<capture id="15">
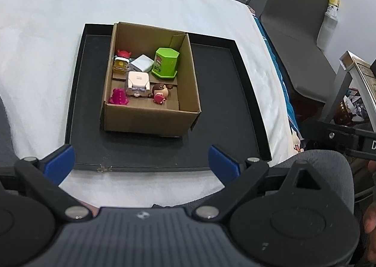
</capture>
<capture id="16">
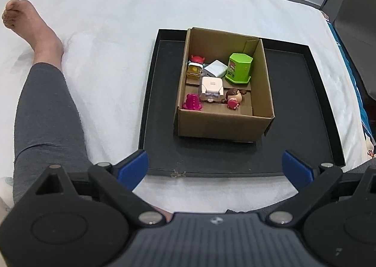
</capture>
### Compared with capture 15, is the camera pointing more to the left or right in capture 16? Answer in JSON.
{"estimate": "left"}

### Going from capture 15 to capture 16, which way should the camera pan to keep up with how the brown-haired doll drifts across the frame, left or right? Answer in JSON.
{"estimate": "right"}

